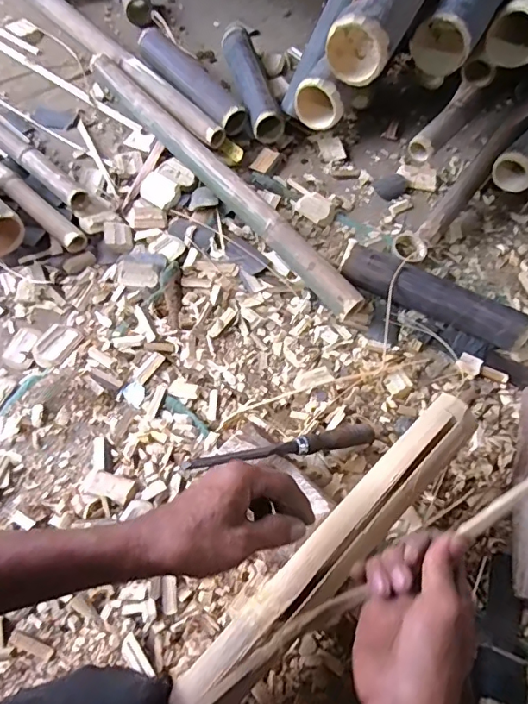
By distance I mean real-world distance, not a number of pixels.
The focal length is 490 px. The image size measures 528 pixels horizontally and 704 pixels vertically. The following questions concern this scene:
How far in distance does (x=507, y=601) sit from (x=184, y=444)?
41.2 centimetres

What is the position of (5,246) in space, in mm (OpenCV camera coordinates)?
(-359, -147, 682)

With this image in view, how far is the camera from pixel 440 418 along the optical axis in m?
0.53

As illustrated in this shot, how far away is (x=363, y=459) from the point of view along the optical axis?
0.60 m

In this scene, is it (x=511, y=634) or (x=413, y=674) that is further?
(x=511, y=634)

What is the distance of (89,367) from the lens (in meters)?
0.65

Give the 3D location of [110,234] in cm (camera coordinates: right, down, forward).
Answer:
(-23.0, -17.6, 73.3)

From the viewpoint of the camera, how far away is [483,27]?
0.56 m

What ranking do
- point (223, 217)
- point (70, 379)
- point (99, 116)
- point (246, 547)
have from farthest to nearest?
1. point (99, 116)
2. point (223, 217)
3. point (70, 379)
4. point (246, 547)

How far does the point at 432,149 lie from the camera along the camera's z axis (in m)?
0.74

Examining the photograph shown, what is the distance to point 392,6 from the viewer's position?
486 mm

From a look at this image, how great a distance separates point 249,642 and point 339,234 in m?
0.57

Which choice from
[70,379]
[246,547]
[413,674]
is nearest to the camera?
[413,674]

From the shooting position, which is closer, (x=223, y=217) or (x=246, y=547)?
(x=246, y=547)

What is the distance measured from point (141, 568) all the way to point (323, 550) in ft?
0.70

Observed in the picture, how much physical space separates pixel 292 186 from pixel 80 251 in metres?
0.35

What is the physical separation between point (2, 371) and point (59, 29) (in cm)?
70.0

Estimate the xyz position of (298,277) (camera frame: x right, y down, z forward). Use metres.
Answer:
(0.051, -0.109, 0.717)

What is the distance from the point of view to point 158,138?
813mm

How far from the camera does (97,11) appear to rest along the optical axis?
97.4 cm

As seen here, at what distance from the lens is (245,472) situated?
38.8 cm

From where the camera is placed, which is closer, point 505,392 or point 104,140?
point 505,392

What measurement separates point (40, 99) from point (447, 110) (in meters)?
0.68
